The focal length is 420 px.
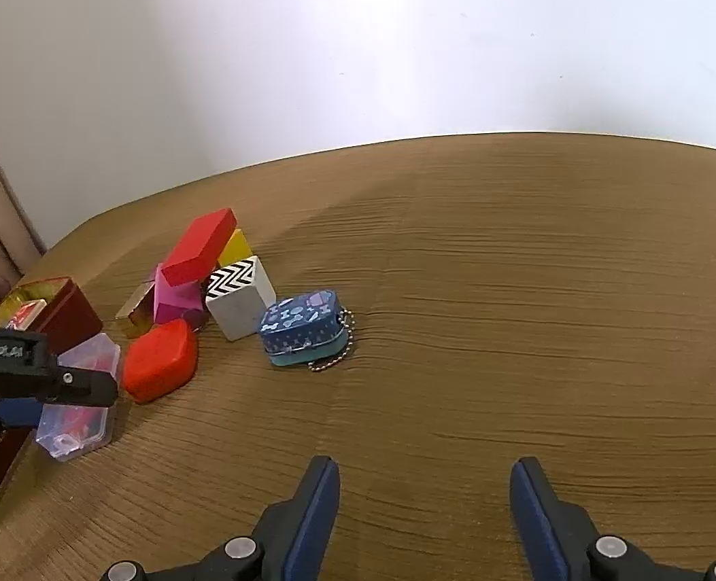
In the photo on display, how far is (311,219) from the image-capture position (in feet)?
1.056

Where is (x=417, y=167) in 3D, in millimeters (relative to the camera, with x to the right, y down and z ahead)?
(48, -107, 349)

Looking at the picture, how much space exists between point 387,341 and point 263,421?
0.217 feet

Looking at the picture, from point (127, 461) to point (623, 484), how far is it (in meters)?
0.223

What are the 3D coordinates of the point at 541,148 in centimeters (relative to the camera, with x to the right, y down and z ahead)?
(15.5, -13.1, 33.0)

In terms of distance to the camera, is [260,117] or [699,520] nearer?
[699,520]

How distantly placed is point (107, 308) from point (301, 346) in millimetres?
254

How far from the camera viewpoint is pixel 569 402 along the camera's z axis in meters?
0.134

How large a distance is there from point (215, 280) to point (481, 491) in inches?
6.98

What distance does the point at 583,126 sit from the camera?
0.345 m

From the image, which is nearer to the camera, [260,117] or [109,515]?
[109,515]

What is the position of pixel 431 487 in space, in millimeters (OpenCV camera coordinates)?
(23, 65, 126)

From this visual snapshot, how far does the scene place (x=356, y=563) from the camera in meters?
0.112

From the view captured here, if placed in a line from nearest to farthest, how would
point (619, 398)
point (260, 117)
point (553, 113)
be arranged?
point (619, 398)
point (553, 113)
point (260, 117)

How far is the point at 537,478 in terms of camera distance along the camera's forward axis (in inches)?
3.40

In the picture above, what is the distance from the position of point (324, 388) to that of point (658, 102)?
39.0 cm

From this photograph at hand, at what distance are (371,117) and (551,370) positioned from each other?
36.0 cm

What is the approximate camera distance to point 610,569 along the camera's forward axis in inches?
2.05

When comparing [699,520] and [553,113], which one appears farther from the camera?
[553,113]

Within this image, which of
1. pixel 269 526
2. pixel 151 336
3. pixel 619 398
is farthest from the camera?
pixel 151 336

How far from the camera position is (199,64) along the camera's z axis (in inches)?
17.20

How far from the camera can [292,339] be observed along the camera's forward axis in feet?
0.613

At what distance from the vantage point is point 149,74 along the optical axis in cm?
46.0
